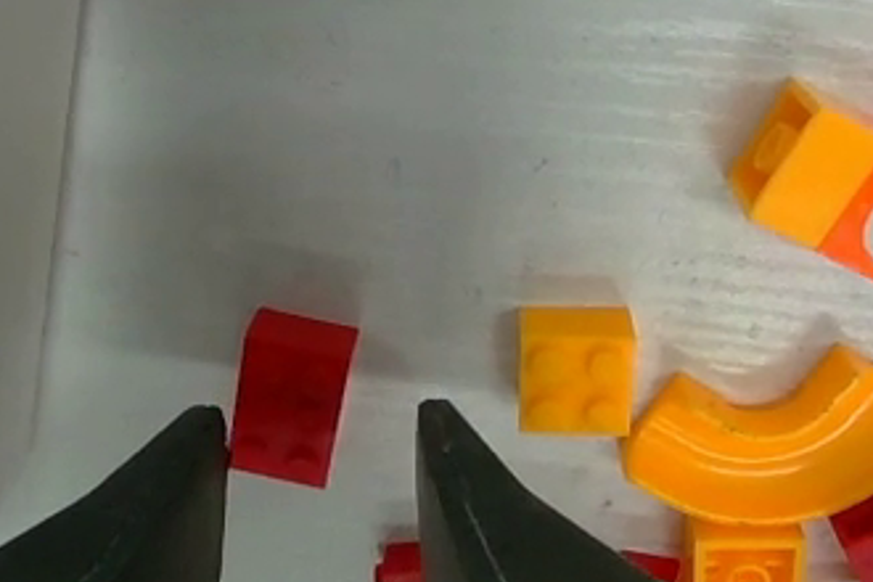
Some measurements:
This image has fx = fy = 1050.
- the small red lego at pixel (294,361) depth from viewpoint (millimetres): 151
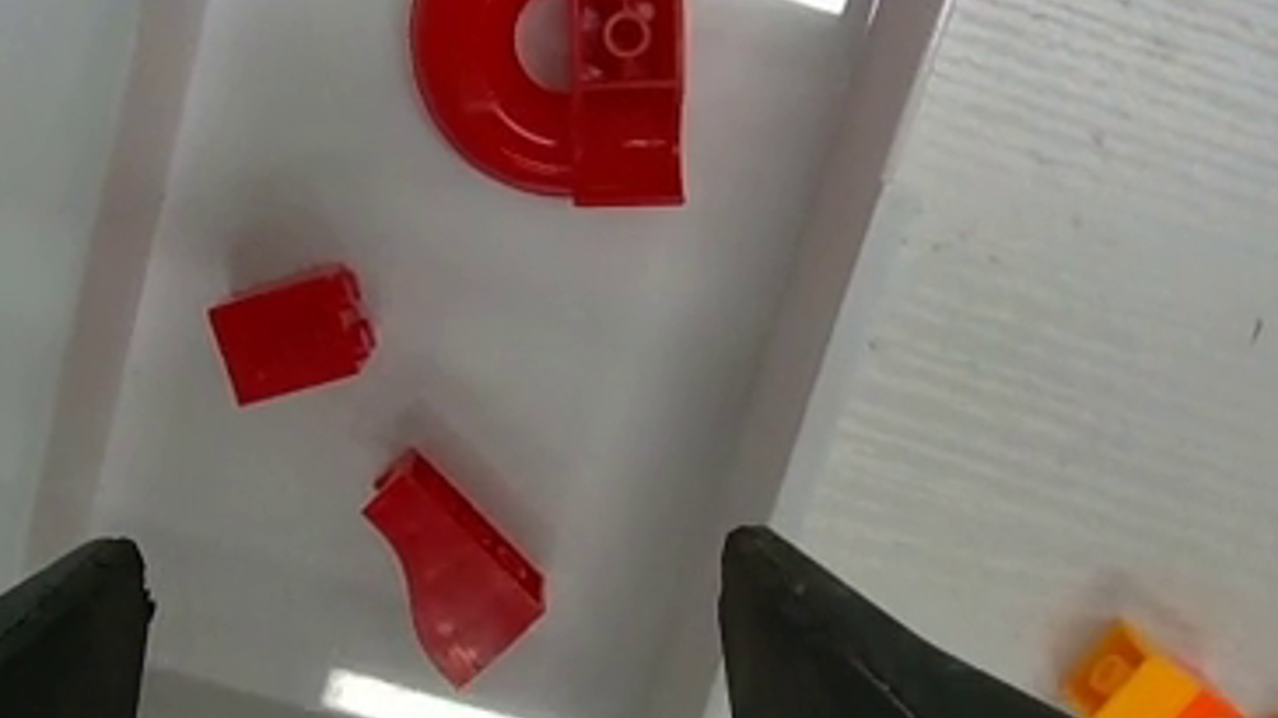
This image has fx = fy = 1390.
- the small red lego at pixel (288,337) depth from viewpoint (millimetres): 211
